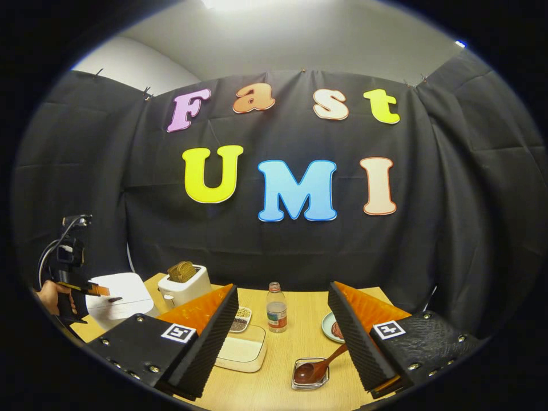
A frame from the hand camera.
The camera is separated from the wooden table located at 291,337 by 0.416 metres.
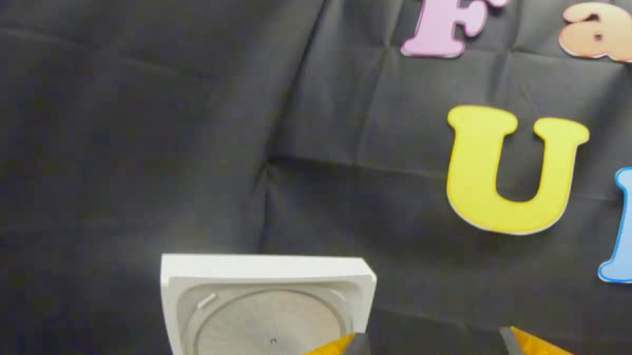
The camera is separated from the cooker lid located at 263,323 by 0.358 metres.
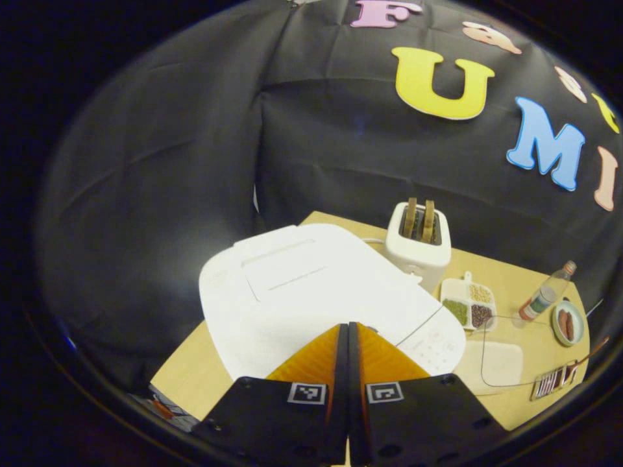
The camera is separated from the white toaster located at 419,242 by 0.358 metres.
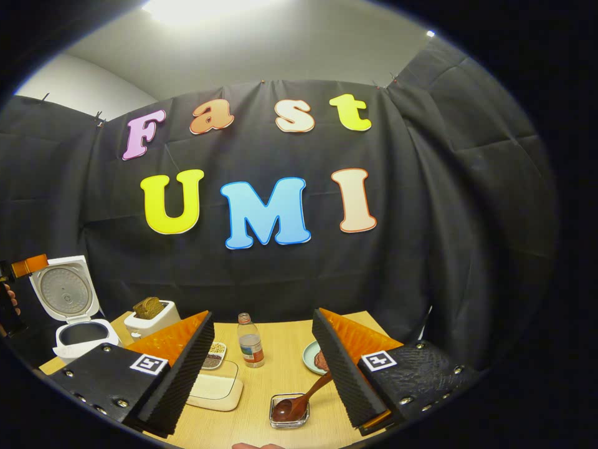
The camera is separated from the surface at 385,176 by 0.862 metres.
